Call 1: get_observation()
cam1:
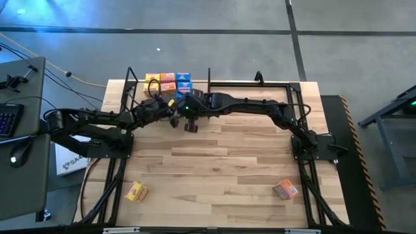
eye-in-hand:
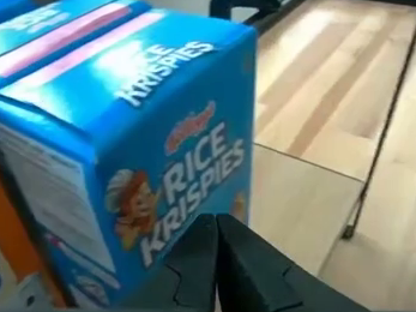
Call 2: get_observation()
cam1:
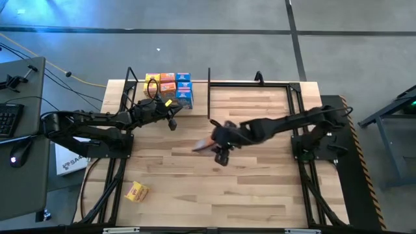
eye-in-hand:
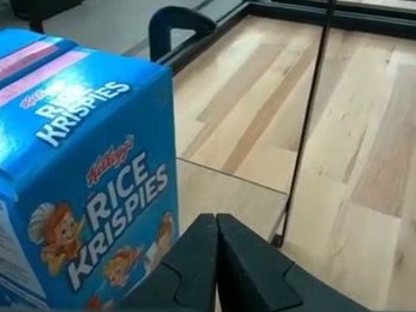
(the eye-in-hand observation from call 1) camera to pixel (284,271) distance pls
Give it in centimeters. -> approx. 7.2 centimetres
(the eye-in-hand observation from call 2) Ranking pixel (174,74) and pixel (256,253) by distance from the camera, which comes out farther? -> pixel (174,74)
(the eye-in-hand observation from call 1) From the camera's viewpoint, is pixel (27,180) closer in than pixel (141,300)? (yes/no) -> no
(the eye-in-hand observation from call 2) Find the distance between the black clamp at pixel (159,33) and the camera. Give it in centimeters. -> approx. 56.6 centimetres
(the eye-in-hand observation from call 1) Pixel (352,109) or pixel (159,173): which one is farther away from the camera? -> pixel (352,109)
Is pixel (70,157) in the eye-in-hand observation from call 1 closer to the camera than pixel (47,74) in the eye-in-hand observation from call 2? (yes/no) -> yes
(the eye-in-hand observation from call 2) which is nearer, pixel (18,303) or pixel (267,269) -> pixel (267,269)
